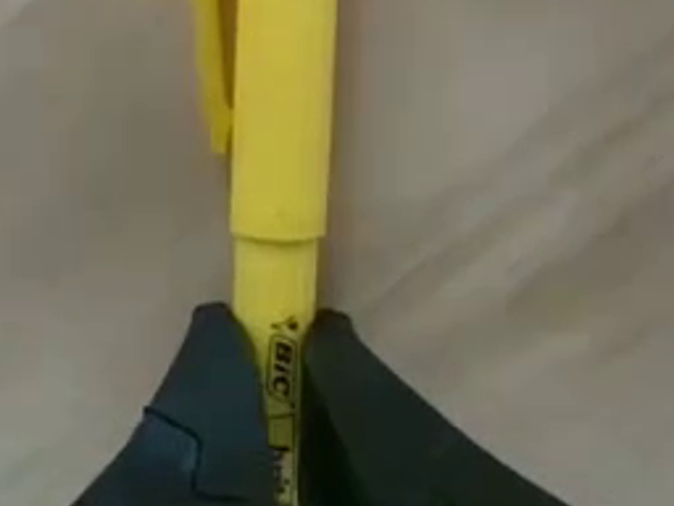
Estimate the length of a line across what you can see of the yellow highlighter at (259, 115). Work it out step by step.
Actual span ~ 1.3 cm
Endpoints: (204, 113), (330, 119)
Apparent span = sqrt((330 - 204)**2 + (119 - 113)**2) = 126 px
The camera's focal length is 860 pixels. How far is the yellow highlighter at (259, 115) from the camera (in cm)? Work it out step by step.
Distance from the camera = focal length * actual span / apparent span = 860 * 1.3 / 126 = 8.9 cm
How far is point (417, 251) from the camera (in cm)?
9.5
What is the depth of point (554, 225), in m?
0.10
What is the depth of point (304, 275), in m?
0.09
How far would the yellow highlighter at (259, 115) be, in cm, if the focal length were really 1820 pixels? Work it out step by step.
Distance from the camera = focal length * actual span / apparent span = 1820 * 1.3 / 126 = 18.8 cm
